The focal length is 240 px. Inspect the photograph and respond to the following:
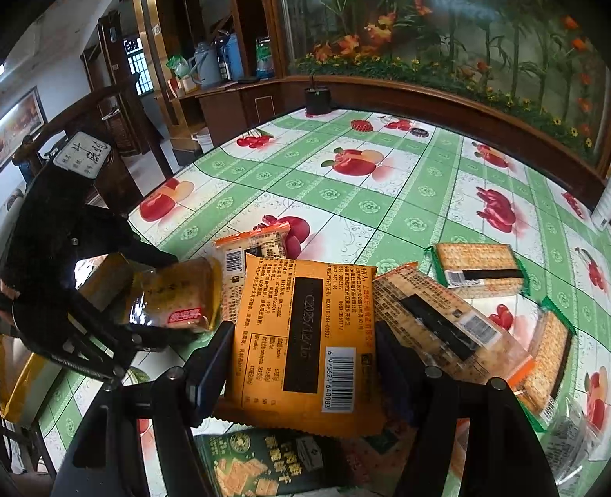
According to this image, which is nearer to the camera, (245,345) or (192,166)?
(245,345)

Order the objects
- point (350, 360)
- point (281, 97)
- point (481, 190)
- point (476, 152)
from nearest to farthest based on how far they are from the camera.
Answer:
point (350, 360) → point (481, 190) → point (476, 152) → point (281, 97)

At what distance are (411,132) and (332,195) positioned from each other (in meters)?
0.257

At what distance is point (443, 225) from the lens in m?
0.220

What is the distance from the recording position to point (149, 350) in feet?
0.424

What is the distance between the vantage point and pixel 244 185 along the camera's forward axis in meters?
0.301

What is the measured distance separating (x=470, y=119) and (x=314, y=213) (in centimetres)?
100.9

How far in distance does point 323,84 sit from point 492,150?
980 mm

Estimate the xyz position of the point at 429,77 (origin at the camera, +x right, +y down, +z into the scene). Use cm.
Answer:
(56.3, -79.0, 78.4)

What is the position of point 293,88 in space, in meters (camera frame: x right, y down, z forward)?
(-0.063, -0.885, 1.117)

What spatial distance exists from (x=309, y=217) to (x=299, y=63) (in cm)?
127.9

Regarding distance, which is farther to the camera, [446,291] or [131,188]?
[131,188]

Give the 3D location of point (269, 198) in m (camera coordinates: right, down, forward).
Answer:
(-0.042, -0.058, 0.274)

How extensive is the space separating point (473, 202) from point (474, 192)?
0.089 feet

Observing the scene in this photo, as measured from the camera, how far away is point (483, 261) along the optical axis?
0.527 feet

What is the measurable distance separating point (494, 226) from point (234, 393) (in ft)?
0.952

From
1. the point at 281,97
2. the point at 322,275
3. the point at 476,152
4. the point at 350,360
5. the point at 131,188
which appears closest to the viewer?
the point at 350,360

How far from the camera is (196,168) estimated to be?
1.115ft

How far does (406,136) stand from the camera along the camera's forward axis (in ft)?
1.222

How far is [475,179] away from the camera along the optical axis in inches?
10.83

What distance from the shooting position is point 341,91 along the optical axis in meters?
1.008

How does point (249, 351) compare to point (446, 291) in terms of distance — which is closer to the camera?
point (249, 351)

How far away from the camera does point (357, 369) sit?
95 millimetres
